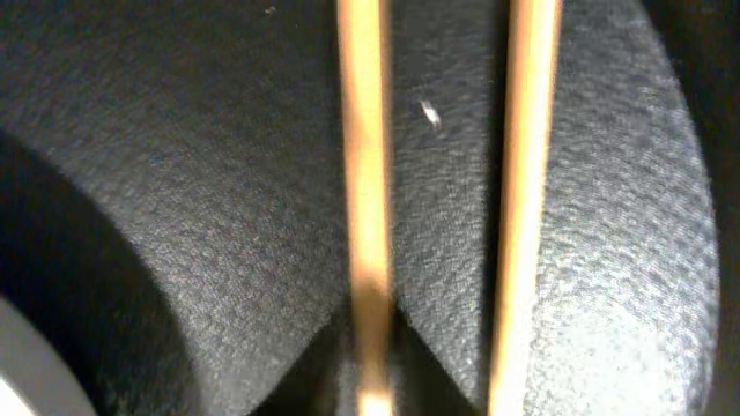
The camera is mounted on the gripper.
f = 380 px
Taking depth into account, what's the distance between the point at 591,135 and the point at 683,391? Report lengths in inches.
It's about 3.1 inches.
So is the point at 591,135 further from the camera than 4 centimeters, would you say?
yes
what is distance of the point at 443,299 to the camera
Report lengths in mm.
I'd say 97 millimeters.
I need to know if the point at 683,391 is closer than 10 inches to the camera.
yes
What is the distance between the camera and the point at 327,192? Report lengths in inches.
Its depth is about 3.5 inches.
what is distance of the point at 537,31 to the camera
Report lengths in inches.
Roughly 3.0 inches from the viewpoint.
